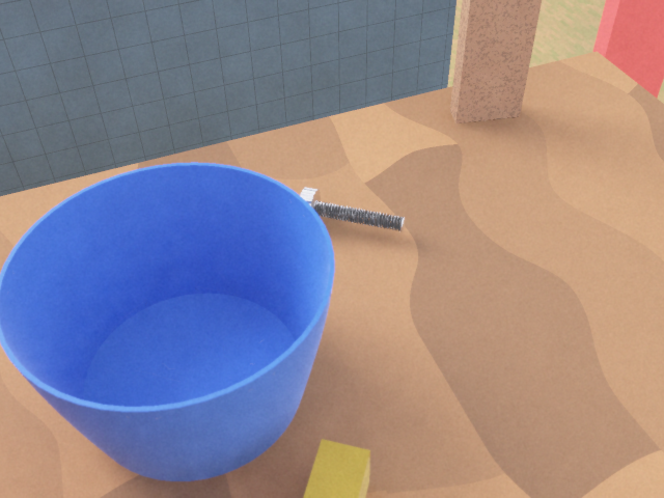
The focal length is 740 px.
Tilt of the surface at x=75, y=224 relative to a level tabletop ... 81 deg
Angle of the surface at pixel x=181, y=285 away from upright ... 14 deg
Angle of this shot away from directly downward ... 45 deg
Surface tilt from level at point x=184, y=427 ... 80 deg
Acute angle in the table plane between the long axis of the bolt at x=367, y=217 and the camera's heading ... 72 deg
